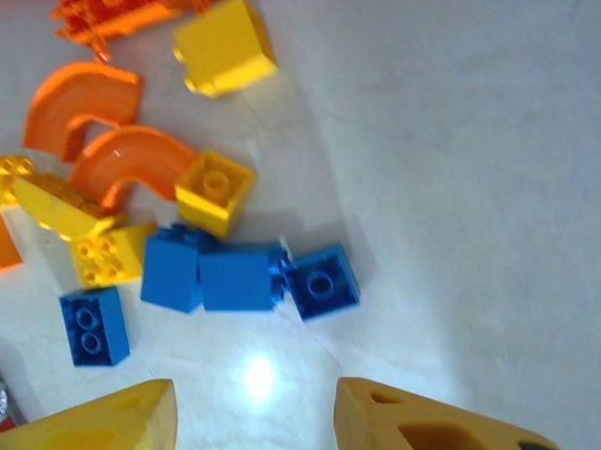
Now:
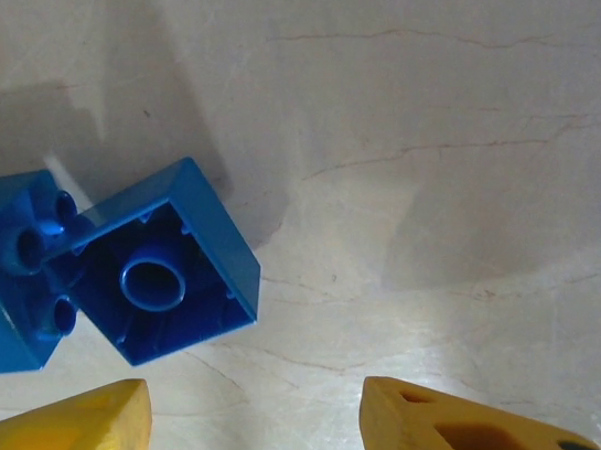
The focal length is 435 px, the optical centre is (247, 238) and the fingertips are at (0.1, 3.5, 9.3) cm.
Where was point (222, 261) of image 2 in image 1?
[350, 277]
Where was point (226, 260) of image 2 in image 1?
[351, 277]
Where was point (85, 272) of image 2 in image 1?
[292, 278]
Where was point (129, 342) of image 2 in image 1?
[304, 312]
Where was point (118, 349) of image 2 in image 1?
[299, 313]
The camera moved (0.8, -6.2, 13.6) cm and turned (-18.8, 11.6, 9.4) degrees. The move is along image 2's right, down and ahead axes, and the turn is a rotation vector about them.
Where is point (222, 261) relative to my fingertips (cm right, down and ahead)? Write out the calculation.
Match in image 1: (350, 277)
Lens distortion: small
Without the rotation = (350, 277) rotated by (18.8, -11.6, -9.4) degrees = (254, 123)
Parallax in y = 123 - 261 = -138 px
Pixels from centre = 123 - 238 = -115 px
Depth = (focal length * move down - pixels from centre * move ahead) / parallax = (435 * (-6.2) - (-115) * 13.6) / (-138) = (-2697 - (-1564)) / (-138) = -1133 / (-138) = 8.2 cm
Right of the camera = (x - centre x) * depth / focal length = (222 - 247) * 8.2 / 435 = -0.5 cm
Down from the camera = (y - centre y) * depth / focal length = (261 - 238) * 8.2 / 435 = 0.4 cm
From the fingertips = (right, down, depth) - fingertips = (-0.5, 0.4, 8.2) - (0.1, 3.5, 9.3) = (-0.6, -3.1, -1.1) cm
Would the fingertips close on that exact spot? no
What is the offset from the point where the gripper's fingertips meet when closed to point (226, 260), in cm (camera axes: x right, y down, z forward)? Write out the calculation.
Match in image 1: (351, 277)
Lens distortion: small
Without the rotation = (351, 277) rotated by (18.8, -11.6, -9.4) degrees = (255, 123)
Parallax in y = 123 - 260 = -137 px
Pixels from centre = 123 - 238 = -115 px
Depth = (focal length * move down - pixels from centre * move ahead) / parallax = (435 * (-6.2) - (-115) * 13.6) / (-137) = (-2697 - (-1564)) / (-137) = -1133 / (-137) = 8.3 cm
Right of the camera = (x - centre x) * depth / focal length = (226 - 247) * 8.3 / 435 = -0.4 cm
Down from the camera = (y - centre y) * depth / focal length = (260 - 238) * 8.3 / 435 = 0.4 cm
From the fingertips = (right, down, depth) - fingertips = (-0.4, 0.4, 8.3) - (0.1, 3.5, 9.3) = (-0.5, -3.1, -1.0) cm
Would the fingertips close on that exact spot? no
